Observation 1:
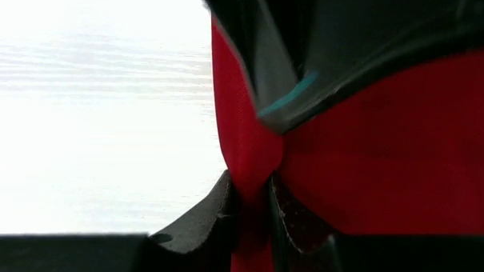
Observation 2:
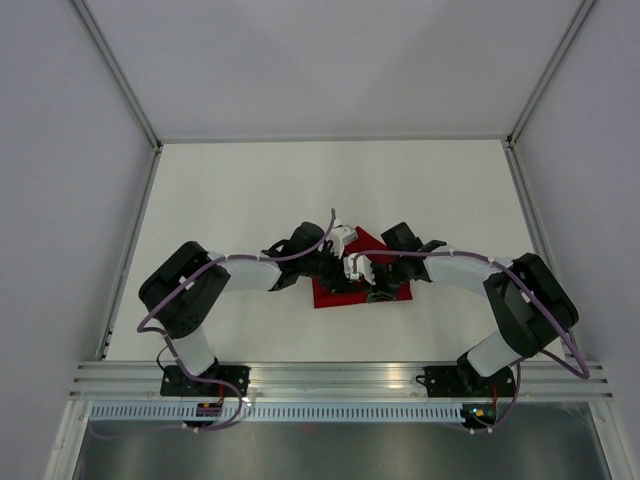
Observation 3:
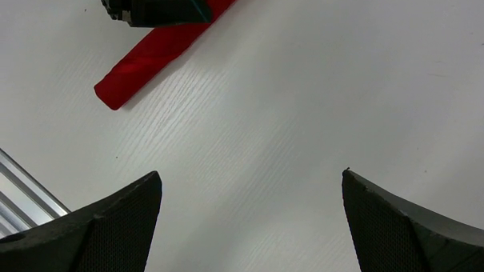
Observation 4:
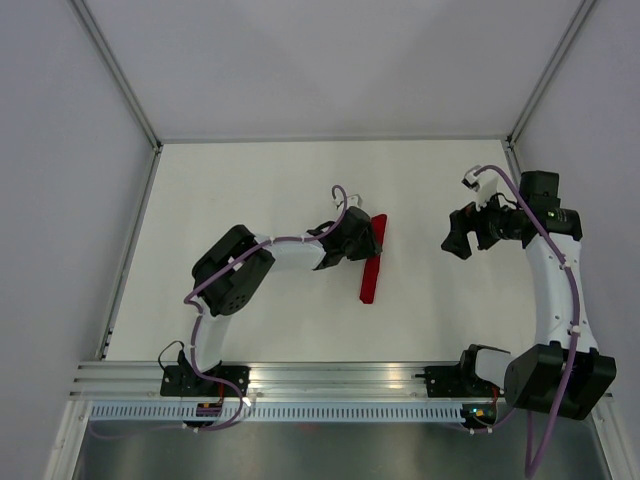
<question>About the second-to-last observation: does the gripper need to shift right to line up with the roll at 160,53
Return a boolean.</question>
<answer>false</answer>
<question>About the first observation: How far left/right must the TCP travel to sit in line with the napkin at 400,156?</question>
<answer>7.3 cm right</answer>
